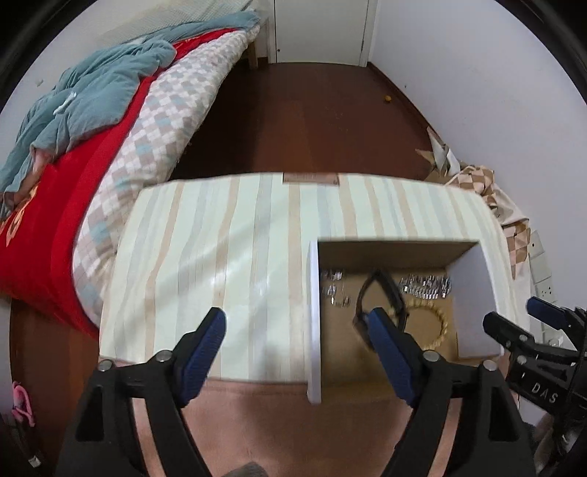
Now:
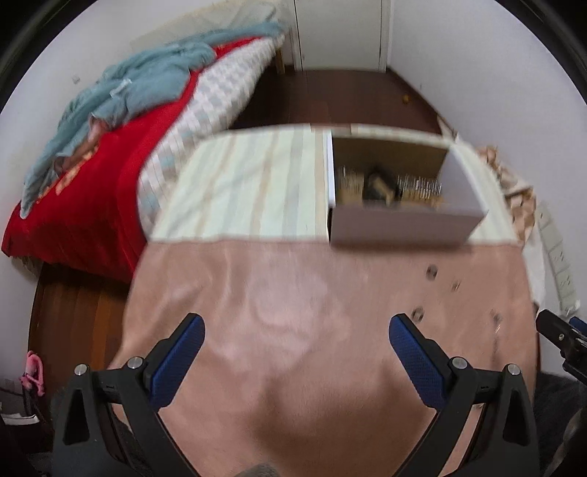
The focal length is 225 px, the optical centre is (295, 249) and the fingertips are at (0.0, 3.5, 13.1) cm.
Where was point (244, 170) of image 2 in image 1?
[191, 262]
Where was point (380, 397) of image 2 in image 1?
out of view
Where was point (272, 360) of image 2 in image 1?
out of view
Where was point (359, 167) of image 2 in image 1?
[351, 267]
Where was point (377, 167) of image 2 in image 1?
[376, 270]
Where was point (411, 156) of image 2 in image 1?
[420, 254]
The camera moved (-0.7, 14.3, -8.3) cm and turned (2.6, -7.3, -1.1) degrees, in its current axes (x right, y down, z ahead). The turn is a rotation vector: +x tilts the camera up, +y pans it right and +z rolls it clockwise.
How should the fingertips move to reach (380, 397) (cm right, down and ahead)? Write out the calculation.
In image 1: out of view, so can't triangulate
Estimated depth ≈ 16.9 cm
Right of the camera ≈ 8.1 cm
Down from the camera ≈ 14.1 cm
From the fingertips = (right, down, depth) - fingertips = (8.1, 14.1, 16.9) - (0.0, 3.5, 13.1) = (8.1, 10.6, 3.8) cm
Between the fingers? no
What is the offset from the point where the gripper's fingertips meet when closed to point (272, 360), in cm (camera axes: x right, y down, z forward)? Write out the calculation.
In image 1: out of view, so can't triangulate
Estimated depth ≈ 19.8 cm
Right of the camera ≈ -2.2 cm
Down from the camera ≈ 10.7 cm
From the fingertips = (right, down, depth) - fingertips = (-2.2, 10.7, 19.8) - (0.0, 3.5, 13.1) = (-2.2, 7.2, 6.7) cm
Between the fingers? no
